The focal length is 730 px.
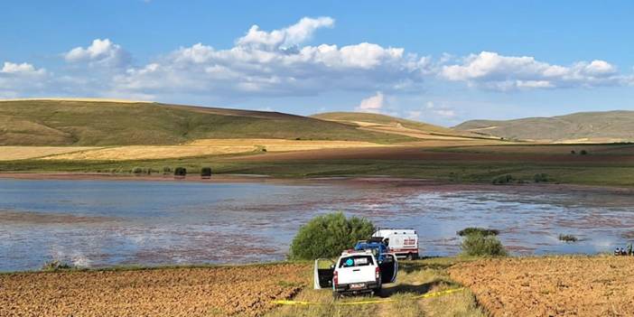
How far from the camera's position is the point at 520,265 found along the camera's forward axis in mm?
33406

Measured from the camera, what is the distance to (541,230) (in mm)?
56031

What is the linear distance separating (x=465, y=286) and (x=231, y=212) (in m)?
44.2

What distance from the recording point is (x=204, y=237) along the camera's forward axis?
171ft

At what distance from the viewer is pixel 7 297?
88.4ft

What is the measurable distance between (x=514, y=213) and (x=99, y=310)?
51153 mm

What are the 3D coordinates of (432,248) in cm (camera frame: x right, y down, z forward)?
(737, 578, 4681)

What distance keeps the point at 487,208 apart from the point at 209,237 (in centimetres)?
3288

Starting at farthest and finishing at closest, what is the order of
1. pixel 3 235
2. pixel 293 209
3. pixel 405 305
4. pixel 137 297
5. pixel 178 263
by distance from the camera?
pixel 293 209 > pixel 3 235 > pixel 178 263 > pixel 137 297 > pixel 405 305

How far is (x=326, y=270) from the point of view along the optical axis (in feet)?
90.8

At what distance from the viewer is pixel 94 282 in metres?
31.6

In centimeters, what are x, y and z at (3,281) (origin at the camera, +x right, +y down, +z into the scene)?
(-1353, 530, 3155)

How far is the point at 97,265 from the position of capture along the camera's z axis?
39.4 metres

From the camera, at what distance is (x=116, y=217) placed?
212 ft

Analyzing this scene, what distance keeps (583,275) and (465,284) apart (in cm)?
504

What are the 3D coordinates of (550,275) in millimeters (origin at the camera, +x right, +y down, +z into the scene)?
(9225, 4604, 28906)

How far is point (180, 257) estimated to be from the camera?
42.6 metres

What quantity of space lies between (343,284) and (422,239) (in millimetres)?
27111

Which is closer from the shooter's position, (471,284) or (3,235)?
(471,284)

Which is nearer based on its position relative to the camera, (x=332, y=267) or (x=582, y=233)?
(x=332, y=267)

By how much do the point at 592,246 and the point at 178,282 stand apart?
95.2 ft

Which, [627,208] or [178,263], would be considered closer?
[178,263]

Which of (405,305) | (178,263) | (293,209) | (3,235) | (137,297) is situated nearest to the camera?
(405,305)
